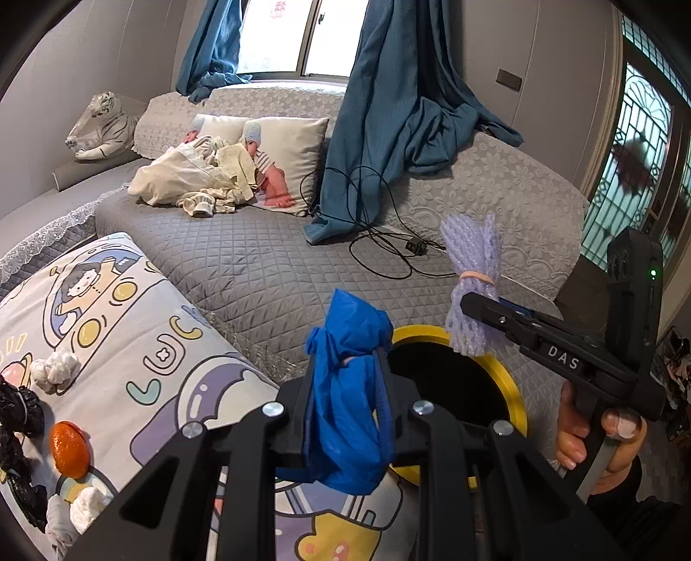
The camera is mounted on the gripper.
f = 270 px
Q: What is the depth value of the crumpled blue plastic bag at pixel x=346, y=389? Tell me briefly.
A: Its depth is about 0.094 m.
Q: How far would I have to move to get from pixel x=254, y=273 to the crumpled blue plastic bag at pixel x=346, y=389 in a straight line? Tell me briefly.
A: They're about 0.551 m apart.
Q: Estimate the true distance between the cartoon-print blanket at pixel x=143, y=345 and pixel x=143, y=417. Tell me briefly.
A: My estimate is 0.095 m.
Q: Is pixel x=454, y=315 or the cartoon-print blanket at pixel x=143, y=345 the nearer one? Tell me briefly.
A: Pixel x=454, y=315 is nearer.
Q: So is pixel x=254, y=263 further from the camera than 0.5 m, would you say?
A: Yes.
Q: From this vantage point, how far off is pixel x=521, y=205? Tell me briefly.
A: 0.760 m, roughly.
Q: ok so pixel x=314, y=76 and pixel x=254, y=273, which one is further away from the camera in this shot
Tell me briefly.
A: Pixel x=314, y=76 lies farther out.
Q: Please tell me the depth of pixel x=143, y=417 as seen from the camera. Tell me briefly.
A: Approximately 0.185 m.
